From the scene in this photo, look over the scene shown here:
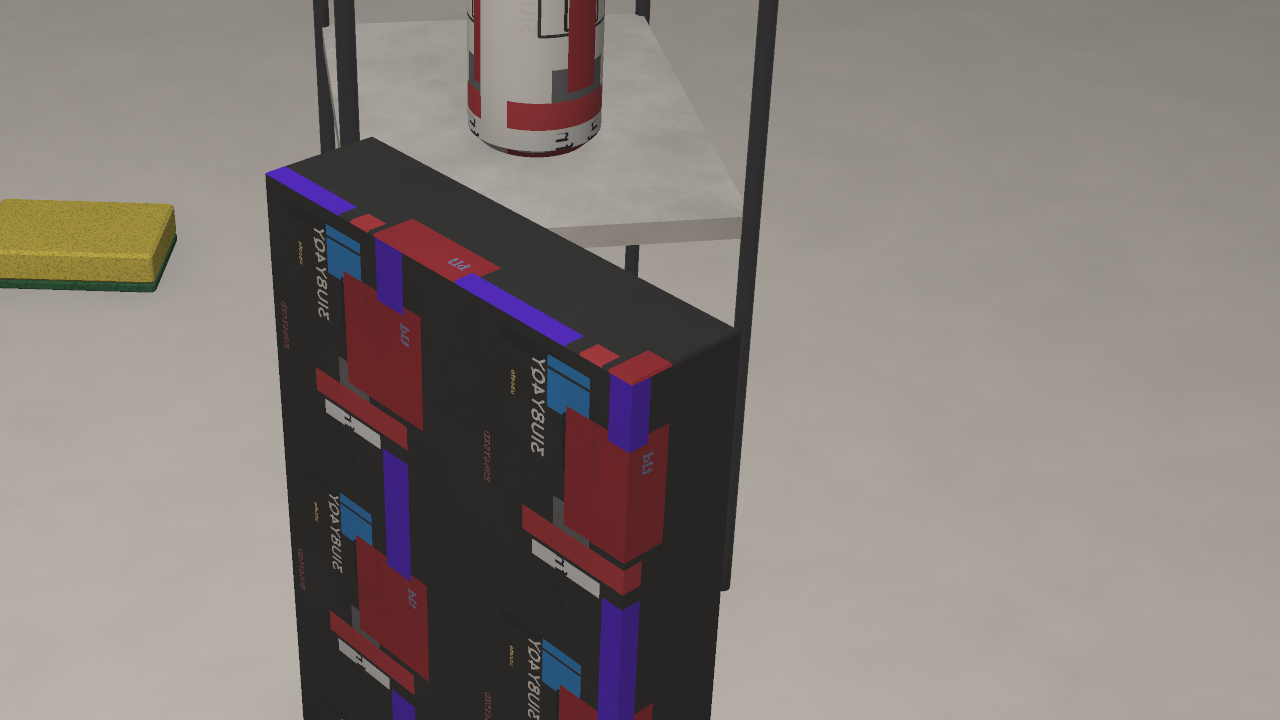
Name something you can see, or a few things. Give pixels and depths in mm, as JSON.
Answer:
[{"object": "sponge", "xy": [85, 245], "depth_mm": 1171}]

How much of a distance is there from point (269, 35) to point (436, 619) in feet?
3.00

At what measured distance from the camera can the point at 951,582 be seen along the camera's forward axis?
0.96m

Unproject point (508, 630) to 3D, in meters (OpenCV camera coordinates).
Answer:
(-0.048, 0.099, 0.695)

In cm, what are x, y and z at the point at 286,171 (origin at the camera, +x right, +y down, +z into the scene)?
(-13.2, -7.0, 70.7)

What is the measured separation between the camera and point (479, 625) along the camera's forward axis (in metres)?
0.71

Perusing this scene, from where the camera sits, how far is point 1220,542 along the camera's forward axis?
1.00 meters

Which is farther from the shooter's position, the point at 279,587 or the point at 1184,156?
the point at 1184,156

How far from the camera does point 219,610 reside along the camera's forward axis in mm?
920

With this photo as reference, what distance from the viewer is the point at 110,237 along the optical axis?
1181 millimetres

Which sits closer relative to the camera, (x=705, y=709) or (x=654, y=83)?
(x=705, y=709)

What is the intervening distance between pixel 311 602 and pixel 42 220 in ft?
1.64

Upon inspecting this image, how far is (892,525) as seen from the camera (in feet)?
3.29

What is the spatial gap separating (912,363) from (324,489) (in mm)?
484

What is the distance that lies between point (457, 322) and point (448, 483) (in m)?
0.07

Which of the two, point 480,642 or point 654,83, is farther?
point 654,83

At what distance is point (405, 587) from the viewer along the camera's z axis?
0.74m

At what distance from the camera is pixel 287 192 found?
70.0 cm
